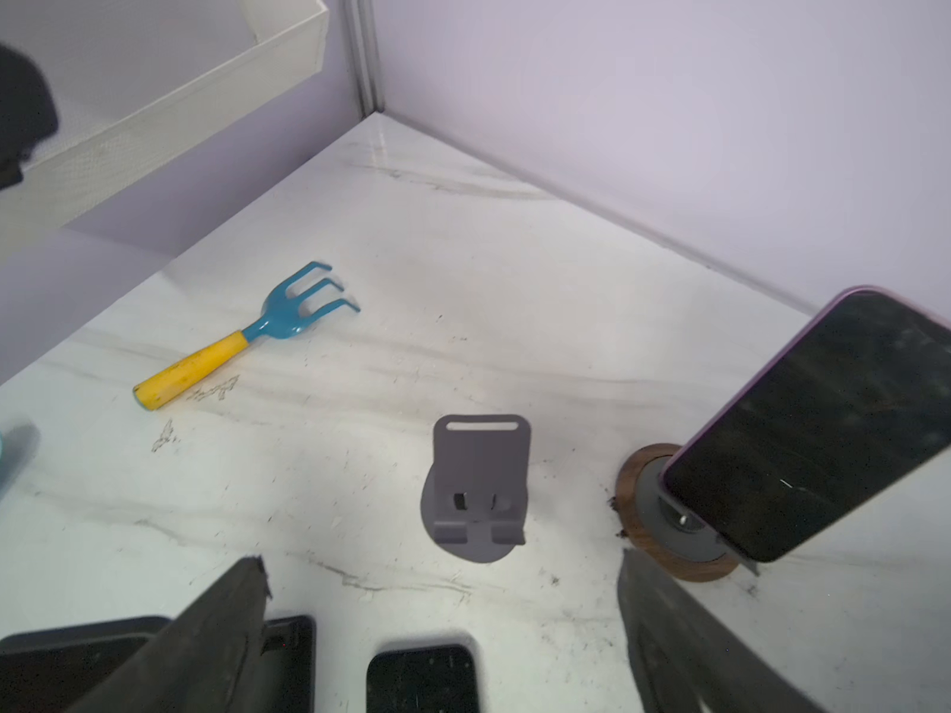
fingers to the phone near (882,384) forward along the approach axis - 3.9 in
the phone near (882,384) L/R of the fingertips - right
